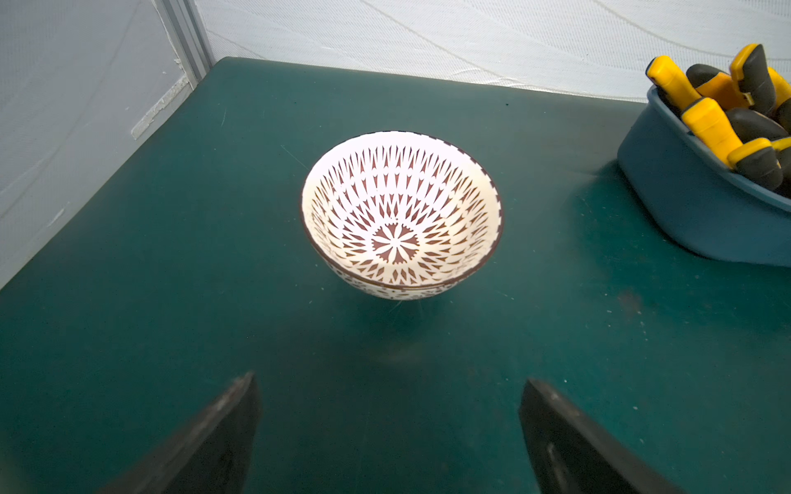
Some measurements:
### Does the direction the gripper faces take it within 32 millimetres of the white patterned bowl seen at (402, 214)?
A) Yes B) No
A

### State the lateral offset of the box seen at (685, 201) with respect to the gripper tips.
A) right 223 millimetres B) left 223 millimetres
A

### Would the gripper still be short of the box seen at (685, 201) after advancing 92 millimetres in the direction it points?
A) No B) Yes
B

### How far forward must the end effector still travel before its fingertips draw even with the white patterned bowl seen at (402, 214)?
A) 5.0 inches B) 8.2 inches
A

